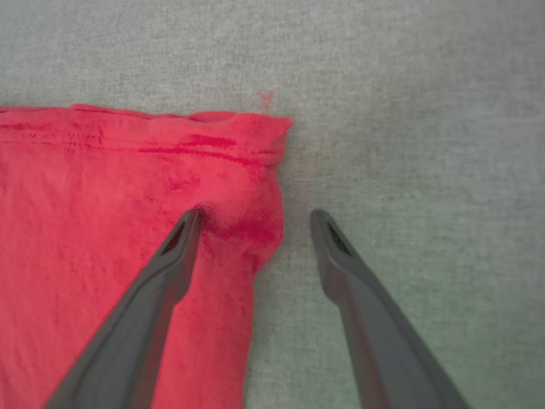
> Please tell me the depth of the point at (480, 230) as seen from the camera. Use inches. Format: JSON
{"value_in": 4.0}
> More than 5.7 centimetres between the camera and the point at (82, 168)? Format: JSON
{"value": true}
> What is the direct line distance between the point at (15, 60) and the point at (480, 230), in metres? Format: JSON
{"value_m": 0.249}
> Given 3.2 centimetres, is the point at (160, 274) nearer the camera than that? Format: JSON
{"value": false}
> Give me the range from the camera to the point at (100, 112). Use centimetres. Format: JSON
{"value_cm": 12.9}
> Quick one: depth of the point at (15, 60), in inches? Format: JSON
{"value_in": 5.8}
